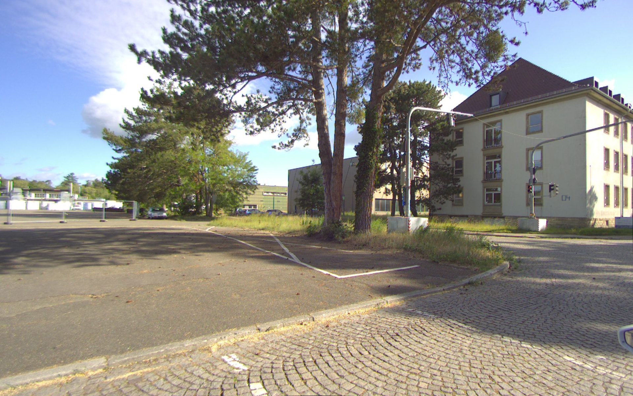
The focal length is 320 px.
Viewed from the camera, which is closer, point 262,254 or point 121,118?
point 262,254

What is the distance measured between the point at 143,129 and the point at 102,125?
15.0 feet

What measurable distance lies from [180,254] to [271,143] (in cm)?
1169

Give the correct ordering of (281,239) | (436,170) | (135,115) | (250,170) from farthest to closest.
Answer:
1. (135,115)
2. (250,170)
3. (436,170)
4. (281,239)

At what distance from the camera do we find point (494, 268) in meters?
7.85

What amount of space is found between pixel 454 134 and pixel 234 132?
29.8 m

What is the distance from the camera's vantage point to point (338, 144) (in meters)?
13.5

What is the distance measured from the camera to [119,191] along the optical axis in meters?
45.3

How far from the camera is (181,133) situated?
122 ft

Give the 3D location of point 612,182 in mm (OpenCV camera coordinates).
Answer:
(30492, -1771, 33695)

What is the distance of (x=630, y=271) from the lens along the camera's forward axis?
796cm

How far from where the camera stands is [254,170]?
4231 cm

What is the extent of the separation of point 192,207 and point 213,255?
3520 cm

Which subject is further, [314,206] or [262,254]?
[314,206]

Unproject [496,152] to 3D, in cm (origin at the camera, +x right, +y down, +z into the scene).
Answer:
(2120, -552, 3877)

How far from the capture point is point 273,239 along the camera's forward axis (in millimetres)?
12206

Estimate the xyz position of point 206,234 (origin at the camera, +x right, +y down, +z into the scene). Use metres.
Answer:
(-4.46, 1.30, 12.88)

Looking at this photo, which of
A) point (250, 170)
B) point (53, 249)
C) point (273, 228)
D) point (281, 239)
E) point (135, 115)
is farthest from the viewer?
point (135, 115)

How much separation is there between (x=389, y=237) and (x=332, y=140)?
4508mm

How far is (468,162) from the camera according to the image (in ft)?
126

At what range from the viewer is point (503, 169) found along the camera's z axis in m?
34.9

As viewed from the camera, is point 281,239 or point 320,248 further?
point 281,239

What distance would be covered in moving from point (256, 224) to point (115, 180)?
3033 cm
